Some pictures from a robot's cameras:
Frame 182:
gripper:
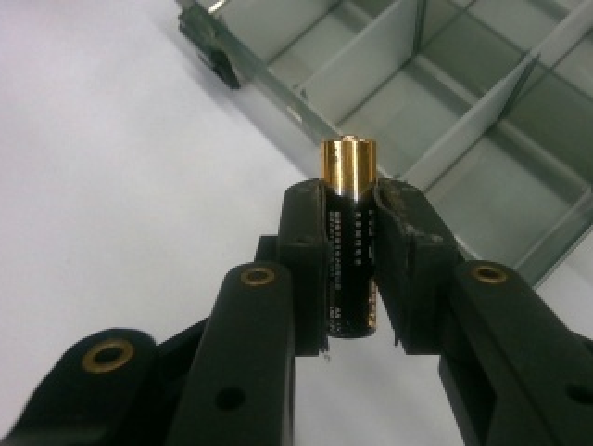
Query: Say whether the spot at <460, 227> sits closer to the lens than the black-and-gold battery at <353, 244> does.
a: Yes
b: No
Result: b: No
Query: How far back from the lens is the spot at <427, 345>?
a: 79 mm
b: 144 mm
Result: a: 79 mm
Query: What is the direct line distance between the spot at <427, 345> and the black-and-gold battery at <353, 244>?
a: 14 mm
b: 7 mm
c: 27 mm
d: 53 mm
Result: c: 27 mm
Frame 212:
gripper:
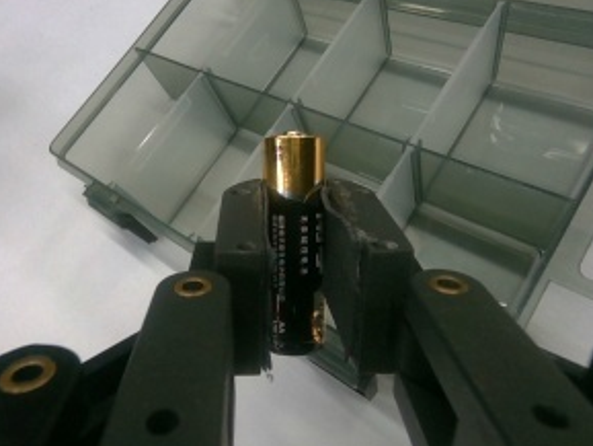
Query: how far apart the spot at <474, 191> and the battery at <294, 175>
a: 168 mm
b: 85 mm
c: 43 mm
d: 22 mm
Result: b: 85 mm
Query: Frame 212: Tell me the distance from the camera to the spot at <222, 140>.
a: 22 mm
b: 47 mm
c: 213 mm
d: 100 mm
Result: c: 213 mm
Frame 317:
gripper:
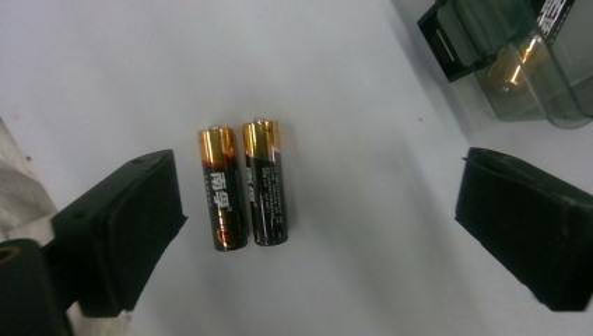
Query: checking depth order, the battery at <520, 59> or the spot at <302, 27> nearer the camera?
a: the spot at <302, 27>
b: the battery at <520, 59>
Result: b: the battery at <520, 59>
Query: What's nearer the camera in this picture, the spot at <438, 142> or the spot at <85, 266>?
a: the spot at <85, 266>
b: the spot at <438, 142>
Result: a: the spot at <85, 266>
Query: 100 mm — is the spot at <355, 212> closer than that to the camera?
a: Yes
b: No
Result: b: No
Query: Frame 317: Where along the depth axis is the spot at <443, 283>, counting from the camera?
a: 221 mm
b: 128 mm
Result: b: 128 mm
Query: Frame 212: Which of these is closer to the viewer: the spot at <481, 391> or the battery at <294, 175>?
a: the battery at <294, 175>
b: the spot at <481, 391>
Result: b: the spot at <481, 391>
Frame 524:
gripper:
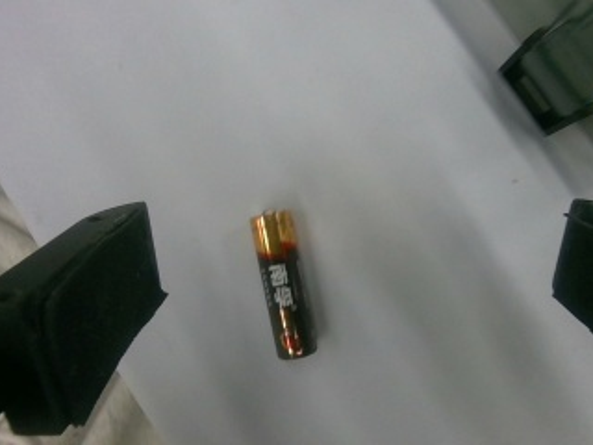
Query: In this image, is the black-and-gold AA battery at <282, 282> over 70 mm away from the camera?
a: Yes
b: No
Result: a: Yes
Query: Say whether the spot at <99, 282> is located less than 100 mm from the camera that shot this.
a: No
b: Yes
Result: b: Yes
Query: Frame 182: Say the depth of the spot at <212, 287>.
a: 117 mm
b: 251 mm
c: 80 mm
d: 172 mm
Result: d: 172 mm
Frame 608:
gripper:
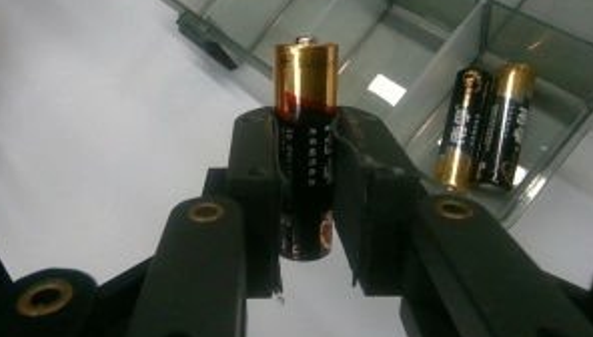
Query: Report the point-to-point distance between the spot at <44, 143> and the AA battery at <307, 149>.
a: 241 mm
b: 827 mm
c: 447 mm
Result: a: 241 mm
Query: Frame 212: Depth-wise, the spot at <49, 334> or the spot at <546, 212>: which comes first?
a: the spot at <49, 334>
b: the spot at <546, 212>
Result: b: the spot at <546, 212>
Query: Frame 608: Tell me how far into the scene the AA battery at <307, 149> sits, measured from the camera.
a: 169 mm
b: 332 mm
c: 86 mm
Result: c: 86 mm
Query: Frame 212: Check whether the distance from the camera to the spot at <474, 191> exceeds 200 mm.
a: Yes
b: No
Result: b: No
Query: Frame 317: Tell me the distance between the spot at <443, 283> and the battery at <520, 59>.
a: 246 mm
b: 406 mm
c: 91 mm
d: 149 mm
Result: c: 91 mm
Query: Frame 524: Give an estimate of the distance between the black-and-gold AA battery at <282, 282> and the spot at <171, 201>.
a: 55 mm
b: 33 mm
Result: a: 55 mm
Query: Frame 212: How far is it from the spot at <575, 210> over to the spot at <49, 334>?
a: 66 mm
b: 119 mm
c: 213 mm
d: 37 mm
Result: c: 213 mm
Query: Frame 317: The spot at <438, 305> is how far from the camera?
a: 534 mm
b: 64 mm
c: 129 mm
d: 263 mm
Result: c: 129 mm
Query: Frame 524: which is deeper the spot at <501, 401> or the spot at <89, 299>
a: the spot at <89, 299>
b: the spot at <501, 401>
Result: b: the spot at <501, 401>
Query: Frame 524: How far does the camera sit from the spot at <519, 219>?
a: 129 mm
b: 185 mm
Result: a: 129 mm
